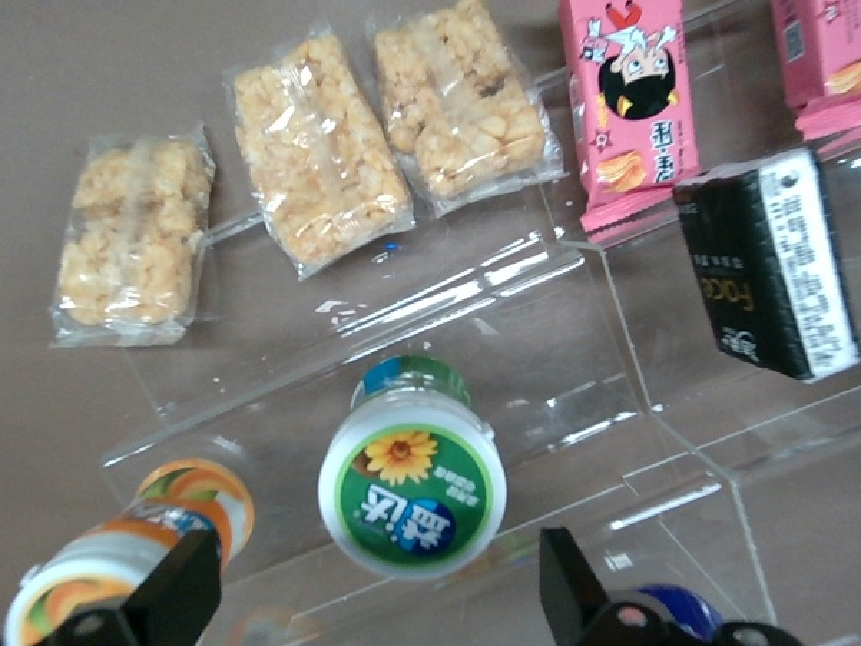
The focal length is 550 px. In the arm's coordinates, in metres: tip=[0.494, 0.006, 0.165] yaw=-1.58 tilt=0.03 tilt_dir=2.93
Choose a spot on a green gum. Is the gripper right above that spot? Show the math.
Green gum: pixel (413, 487)
Where the gripper would land: (385, 526)
Gap right in the image ~ 0.008 m
Gap up in the image ~ 0.012 m
Image right, in the arm's axes = (cos(yaw), sin(yaw)) = (cos(-1.58), sin(-1.58)) = (-0.009, -1.000)
Image up, in the arm's axes = (-sin(yaw), cos(yaw)) = (1.000, -0.009)
Move = gap right * image right + gap up * image up = 0.008 * (-0.009, -1.000) + 0.012 * (1.000, -0.009) = (0.012, -0.008) m
Goal = tip + move = (0.494, 0.006) + (0.012, -0.008) = (0.506, -0.002) m
Length of the move = sqrt(0.012**2 + (-0.008)**2) = 0.014 m
Lined up (within 0.02 m)? 0.014 < 0.02, so yes
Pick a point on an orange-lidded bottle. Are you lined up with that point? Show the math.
Orange-lidded bottle: pixel (133, 552)
Where the gripper would land: (385, 526)
Gap right in the image ~ -0.078 m
Gap up in the image ~ -0.011 m
Image right, in the arm's axes = (cos(yaw), sin(yaw)) = (cos(-1.58), sin(-1.58)) = (-0.009, -1.000)
Image up, in the arm's axes = (-sin(yaw), cos(yaw)) = (1.000, -0.009)
Move = gap right * image right + gap up * image up = -0.078 * (-0.009, -1.000) + (-0.011) * (1.000, -0.009) = (-0.010, 0.078) m
Goal = tip + move = (0.494, 0.006) + (-0.010, 0.078) = (0.484, 0.084) m
Length of the move = sqrt((-0.010)**2 + 0.078**2) = 0.079 m
Lined up (within 0.02 m)? 0.079 >= 0.02, so no
